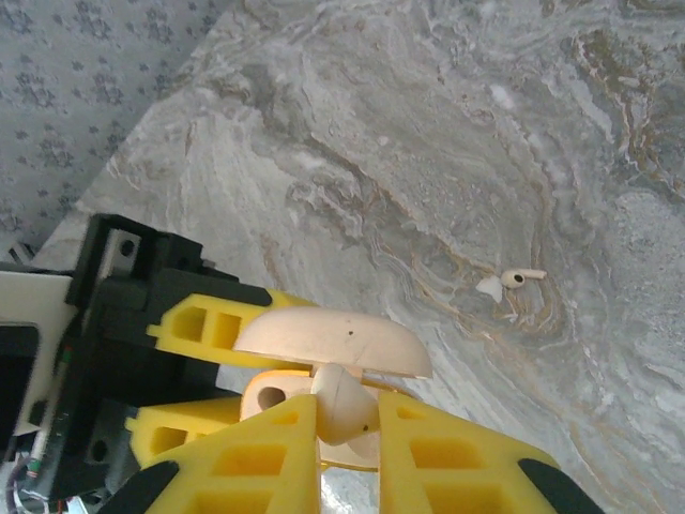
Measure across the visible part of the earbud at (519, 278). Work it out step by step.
True size ≈ 3.3 cm
Edge pixels: (500, 278), (543, 278)
Apparent size = 543 − 500 = 43 px
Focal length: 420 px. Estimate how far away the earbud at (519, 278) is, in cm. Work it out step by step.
Depth = focal length × true size / apparent size = 420 × 3.3 / 43 = 32.2 cm
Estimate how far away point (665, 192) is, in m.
0.300
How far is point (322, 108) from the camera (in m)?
0.457
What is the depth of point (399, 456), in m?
0.065
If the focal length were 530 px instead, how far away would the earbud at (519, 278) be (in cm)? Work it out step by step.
Depth = focal length × true size / apparent size = 530 × 3.3 / 43 = 40.7 cm
